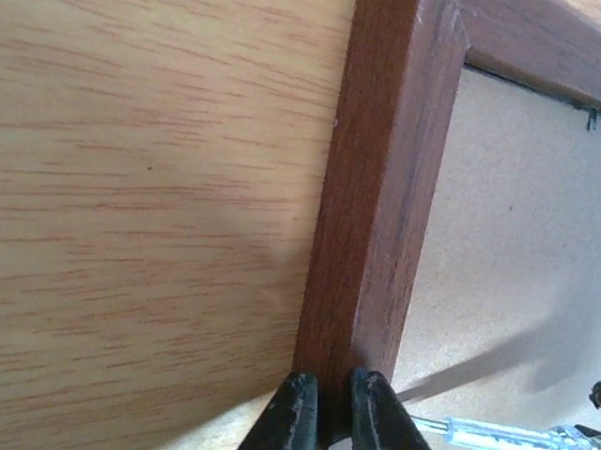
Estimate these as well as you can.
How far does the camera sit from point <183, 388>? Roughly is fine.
3 inches.
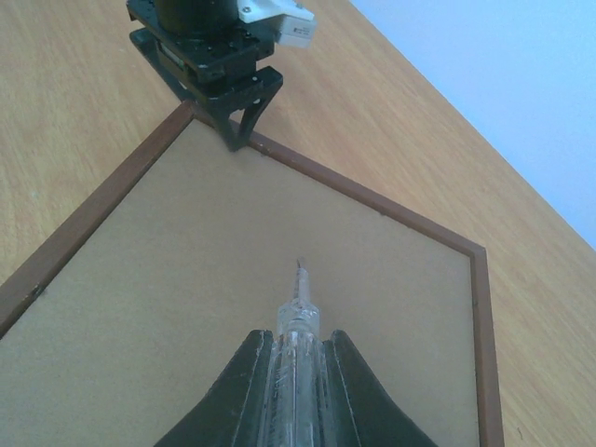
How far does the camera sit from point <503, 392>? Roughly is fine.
12 inches.
